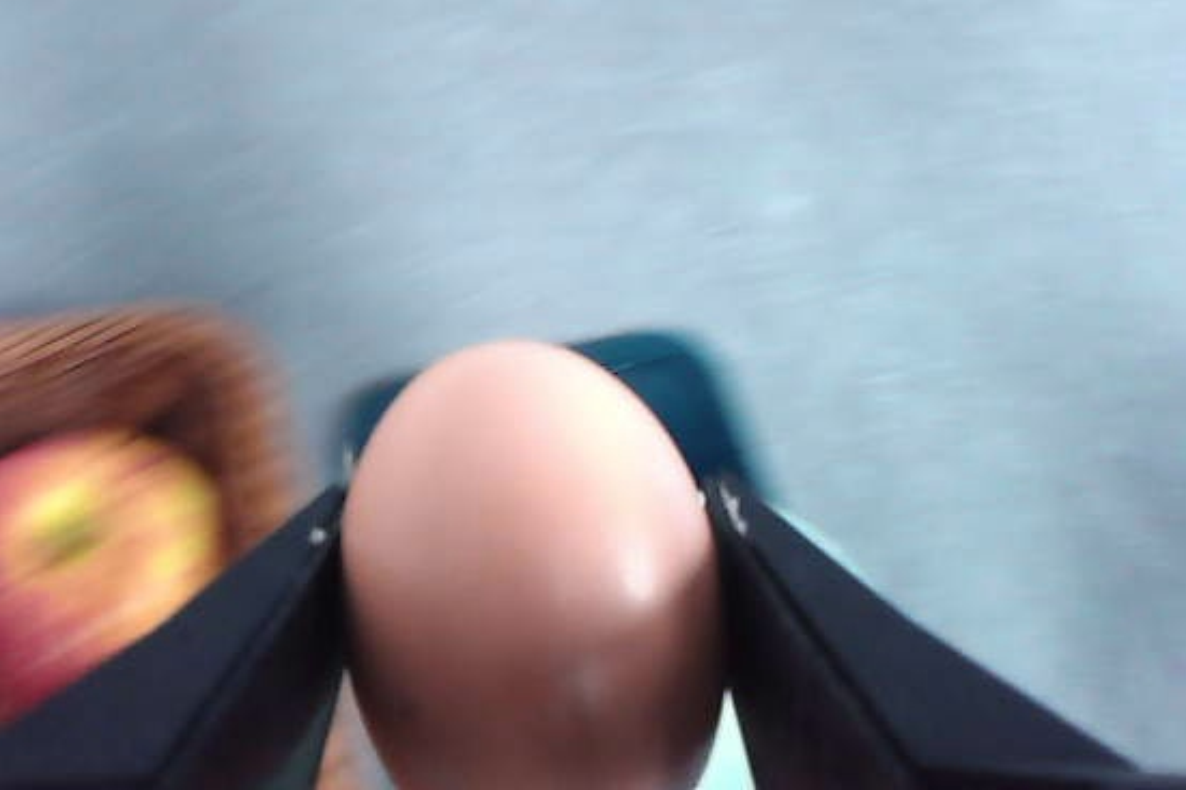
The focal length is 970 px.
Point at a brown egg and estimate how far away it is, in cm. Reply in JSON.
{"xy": [530, 580], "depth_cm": 9.6}
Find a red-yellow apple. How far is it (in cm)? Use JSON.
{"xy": [67, 547], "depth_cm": 24.7}
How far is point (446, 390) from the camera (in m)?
0.11
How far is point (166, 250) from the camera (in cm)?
38.0
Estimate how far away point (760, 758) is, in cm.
10.4
